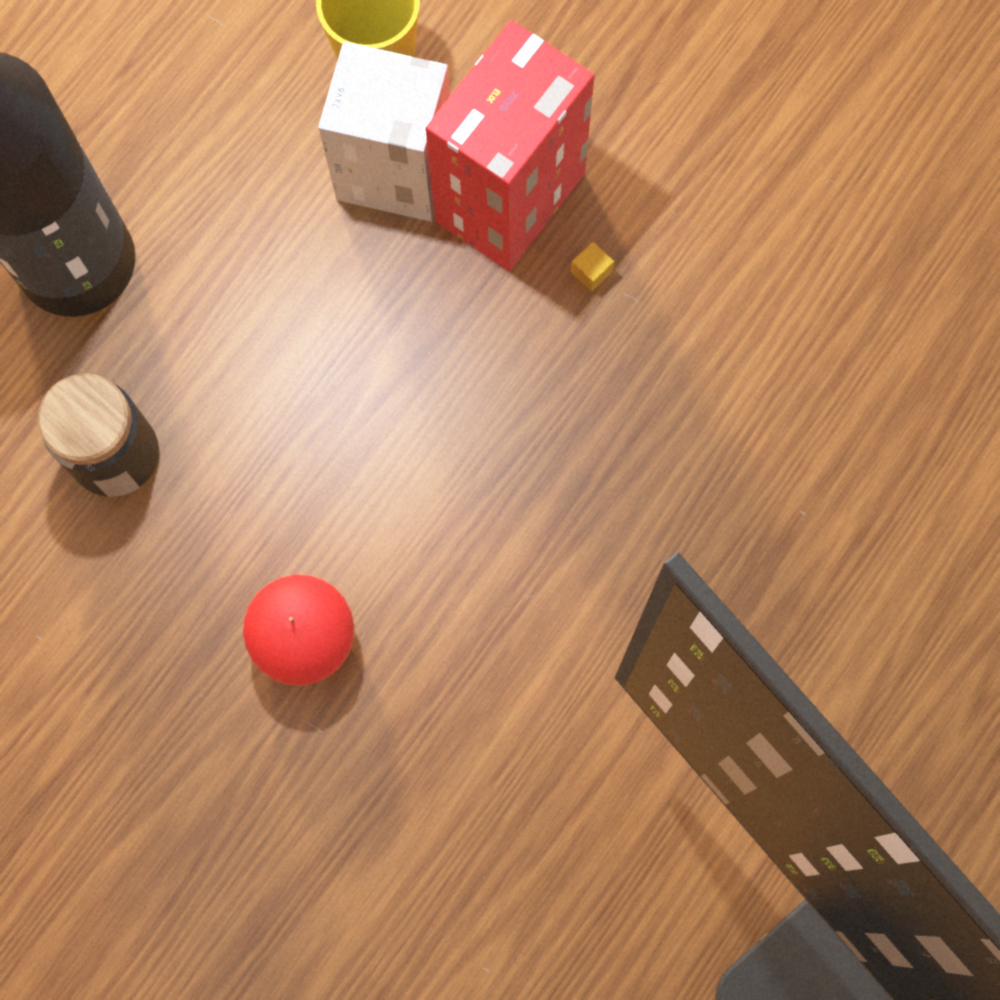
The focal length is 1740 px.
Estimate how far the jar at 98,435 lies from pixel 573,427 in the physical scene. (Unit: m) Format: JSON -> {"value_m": 0.33}
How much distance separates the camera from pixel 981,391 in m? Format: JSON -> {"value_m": 1.24}
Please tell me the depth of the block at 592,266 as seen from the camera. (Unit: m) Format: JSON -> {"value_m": 1.24}
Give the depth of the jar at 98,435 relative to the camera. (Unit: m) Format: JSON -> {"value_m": 1.14}
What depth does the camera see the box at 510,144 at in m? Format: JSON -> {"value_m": 1.12}
